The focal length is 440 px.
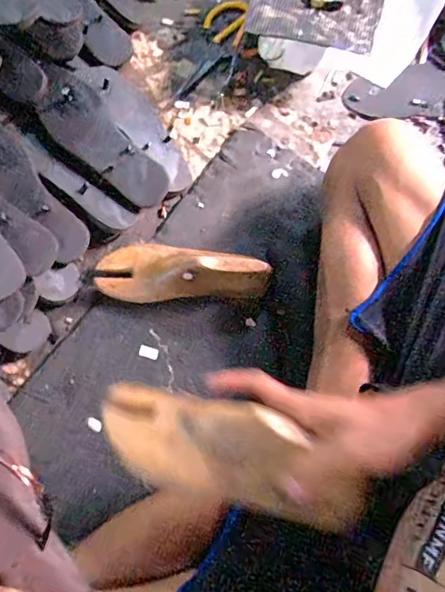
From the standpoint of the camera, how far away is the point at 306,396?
37.9 centimetres

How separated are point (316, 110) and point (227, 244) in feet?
0.915

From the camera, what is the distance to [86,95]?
0.609m

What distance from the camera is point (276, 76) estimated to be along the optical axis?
708 millimetres

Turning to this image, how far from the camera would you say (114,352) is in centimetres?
58.7

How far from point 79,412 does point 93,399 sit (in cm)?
2.3

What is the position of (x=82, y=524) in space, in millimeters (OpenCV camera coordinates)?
(-160, 253, 487)

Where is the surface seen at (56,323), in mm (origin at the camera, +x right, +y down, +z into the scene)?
(-235, 37, 590)

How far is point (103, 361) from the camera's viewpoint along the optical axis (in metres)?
0.584

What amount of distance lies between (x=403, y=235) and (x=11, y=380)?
512 millimetres

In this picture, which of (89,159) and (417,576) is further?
(89,159)

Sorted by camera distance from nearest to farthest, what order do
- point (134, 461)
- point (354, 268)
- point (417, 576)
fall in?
point (417, 576)
point (134, 461)
point (354, 268)

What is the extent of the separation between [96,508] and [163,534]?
3.23 inches

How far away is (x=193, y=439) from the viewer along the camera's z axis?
378mm

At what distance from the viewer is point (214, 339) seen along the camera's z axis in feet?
1.905

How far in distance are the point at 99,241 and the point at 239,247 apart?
197 mm

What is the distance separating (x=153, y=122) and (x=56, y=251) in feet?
0.840

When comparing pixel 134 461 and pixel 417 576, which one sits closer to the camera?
pixel 417 576

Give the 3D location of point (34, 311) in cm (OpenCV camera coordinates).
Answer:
(-25.6, 2.0, 56.8)

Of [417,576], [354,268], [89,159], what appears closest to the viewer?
[417,576]

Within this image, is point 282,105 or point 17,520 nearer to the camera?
point 17,520

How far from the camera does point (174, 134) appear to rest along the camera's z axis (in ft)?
2.214

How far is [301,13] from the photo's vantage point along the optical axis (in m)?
0.615
